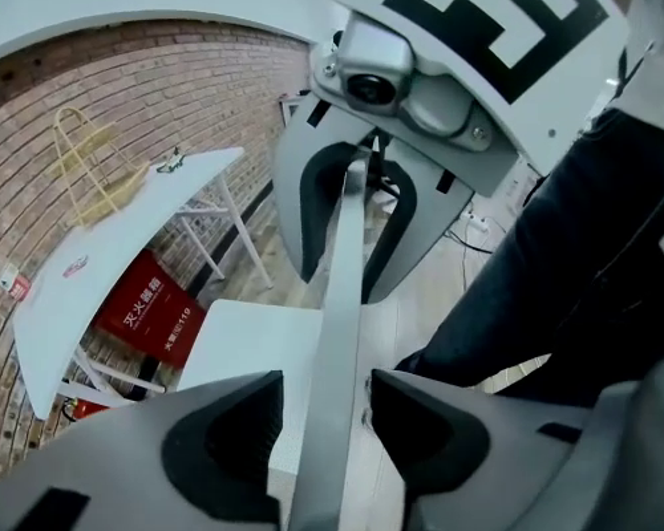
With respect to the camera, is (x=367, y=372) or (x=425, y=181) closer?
(x=425, y=181)

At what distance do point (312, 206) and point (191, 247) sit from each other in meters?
1.214

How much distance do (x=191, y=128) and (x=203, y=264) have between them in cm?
80.4

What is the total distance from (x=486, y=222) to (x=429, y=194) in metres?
1.814

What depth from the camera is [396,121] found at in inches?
3.06

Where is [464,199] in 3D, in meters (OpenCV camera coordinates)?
(0.065, -0.033, 0.087)

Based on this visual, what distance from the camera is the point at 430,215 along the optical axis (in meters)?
0.096

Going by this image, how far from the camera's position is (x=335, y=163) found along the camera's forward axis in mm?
112

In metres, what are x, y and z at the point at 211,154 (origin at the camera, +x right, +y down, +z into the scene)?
(-0.378, -0.355, 0.538)

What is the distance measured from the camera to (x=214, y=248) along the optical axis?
1.224 meters

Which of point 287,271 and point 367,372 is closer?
point 367,372

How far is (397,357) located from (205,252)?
1095mm

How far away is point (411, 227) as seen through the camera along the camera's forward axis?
0.102 m

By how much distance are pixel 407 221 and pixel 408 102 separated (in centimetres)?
5.8

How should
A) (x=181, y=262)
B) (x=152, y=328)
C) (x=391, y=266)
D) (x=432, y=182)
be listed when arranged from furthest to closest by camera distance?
(x=181, y=262)
(x=152, y=328)
(x=391, y=266)
(x=432, y=182)

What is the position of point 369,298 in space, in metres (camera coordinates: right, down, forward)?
(0.025, 0.022, 0.131)

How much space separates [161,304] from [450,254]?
1.573 metres

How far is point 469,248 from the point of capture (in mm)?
1218

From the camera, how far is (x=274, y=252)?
1.274 m

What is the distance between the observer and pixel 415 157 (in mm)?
87

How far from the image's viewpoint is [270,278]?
3.735ft

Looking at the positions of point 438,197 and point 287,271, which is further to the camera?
point 287,271

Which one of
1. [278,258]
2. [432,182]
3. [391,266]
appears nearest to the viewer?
[432,182]
